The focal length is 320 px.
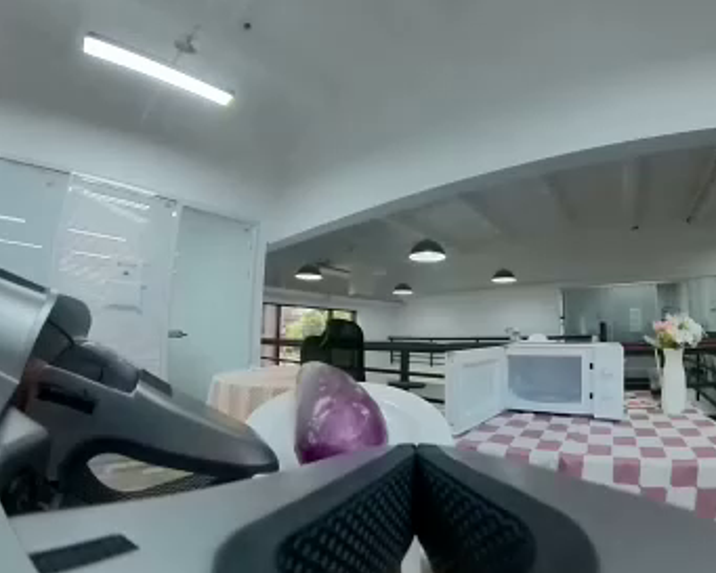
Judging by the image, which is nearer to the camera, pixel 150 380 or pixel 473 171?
pixel 150 380

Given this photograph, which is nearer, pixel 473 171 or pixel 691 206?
pixel 473 171

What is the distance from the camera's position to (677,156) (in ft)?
7.636

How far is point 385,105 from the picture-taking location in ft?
9.376

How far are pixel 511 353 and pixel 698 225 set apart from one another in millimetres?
5593

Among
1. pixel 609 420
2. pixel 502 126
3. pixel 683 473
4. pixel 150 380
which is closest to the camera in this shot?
pixel 150 380

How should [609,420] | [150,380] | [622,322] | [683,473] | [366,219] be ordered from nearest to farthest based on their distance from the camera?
1. [150,380]
2. [683,473]
3. [609,420]
4. [366,219]
5. [622,322]

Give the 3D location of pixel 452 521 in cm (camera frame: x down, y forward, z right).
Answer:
(7.1, 7.9, 2.6)

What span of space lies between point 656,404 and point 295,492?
1449mm

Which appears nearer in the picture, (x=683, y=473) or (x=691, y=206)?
(x=683, y=473)

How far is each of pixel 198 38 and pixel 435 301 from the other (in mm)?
5406

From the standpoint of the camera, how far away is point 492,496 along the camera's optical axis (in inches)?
2.63

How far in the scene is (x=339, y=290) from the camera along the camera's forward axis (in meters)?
6.339

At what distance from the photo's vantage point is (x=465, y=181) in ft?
7.020

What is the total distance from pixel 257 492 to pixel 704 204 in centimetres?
575.3

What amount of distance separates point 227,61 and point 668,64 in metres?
3.336

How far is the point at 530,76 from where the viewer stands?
1819 millimetres

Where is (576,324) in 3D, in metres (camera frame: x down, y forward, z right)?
(0.690, 4.897, 3.951)

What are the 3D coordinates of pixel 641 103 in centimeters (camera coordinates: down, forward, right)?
(-112.3, 126.0, 160.3)

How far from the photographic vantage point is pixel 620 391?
0.763 metres

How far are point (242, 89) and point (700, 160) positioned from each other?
16.483 ft

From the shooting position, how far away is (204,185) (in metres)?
3.446

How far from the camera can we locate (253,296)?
3.836 metres
